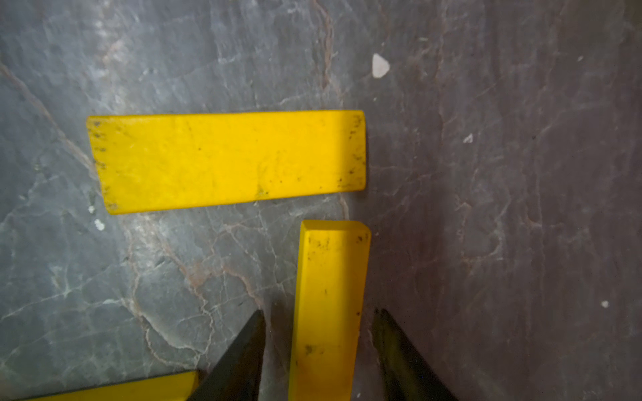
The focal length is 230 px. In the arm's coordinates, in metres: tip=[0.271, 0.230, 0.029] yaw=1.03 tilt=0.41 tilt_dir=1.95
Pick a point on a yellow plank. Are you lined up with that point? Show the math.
Yellow plank: at (330, 294)
Where the gripper would land: (318, 324)
Offset right in the picture ≈ 0.002 m
Offset up in the picture ≈ 0.016 m
Picture right, in the arm's axes = (cos(yaw), sin(yaw)) = (cos(1.03), sin(1.03)) = (0.515, 0.857)
Picture up, in the arm's axes = (-sin(yaw), cos(yaw)) = (-0.857, 0.515)
Move = offset right * picture right + offset up * picture up = 0.002 * (0.515, 0.857) + 0.016 * (-0.857, 0.515) = (-0.013, 0.010) m
New position = tip + move = (0.271, 0.230) + (-0.013, 0.010) = (0.258, 0.240) m
Distance to move = sqrt((-0.013)^2 + 0.010^2) = 0.016 m
Lined up (within 0.02 m)? 0.016 < 0.02, so yes
